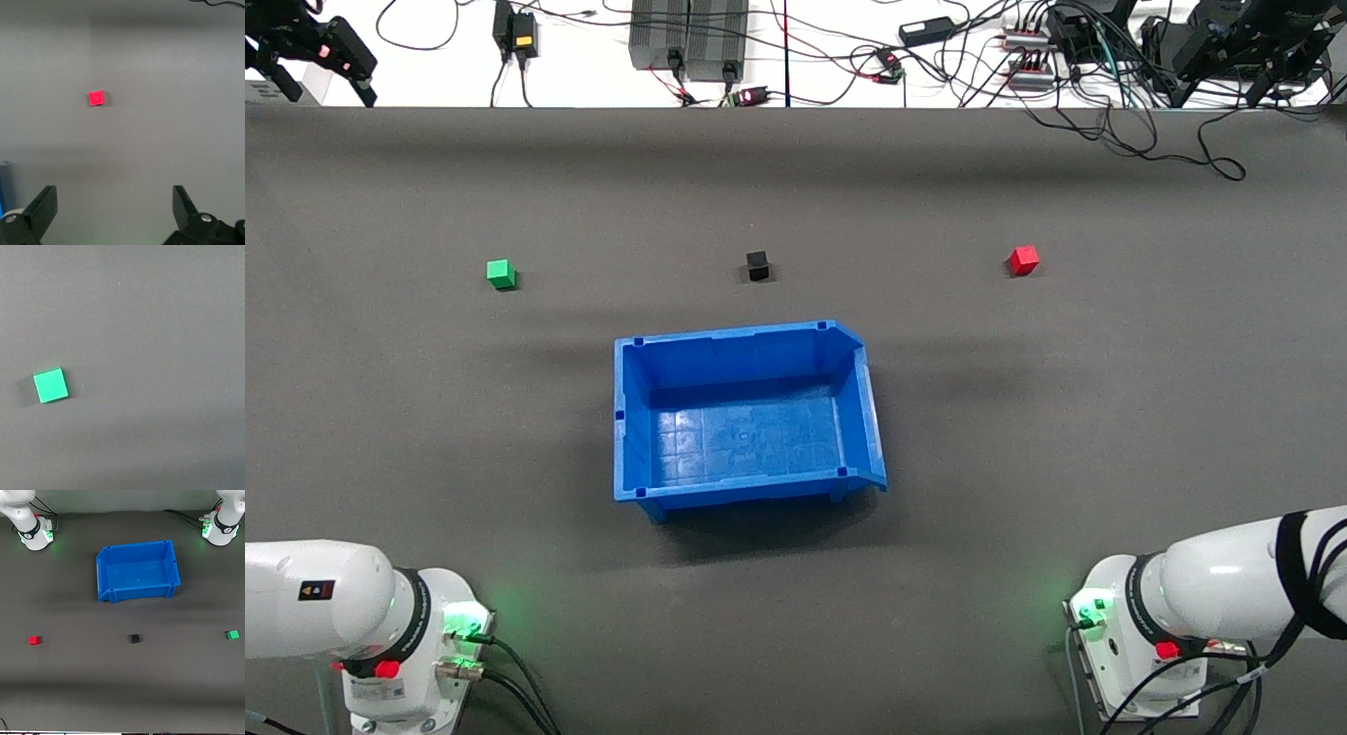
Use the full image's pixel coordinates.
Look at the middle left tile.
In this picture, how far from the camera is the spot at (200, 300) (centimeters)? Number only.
59.0
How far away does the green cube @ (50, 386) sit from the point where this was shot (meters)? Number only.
0.547
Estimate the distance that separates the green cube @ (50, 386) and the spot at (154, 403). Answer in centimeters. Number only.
14.1
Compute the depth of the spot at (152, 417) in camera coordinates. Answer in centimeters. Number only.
58.8
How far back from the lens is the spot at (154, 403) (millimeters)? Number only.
587
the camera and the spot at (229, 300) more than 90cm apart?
Nope.
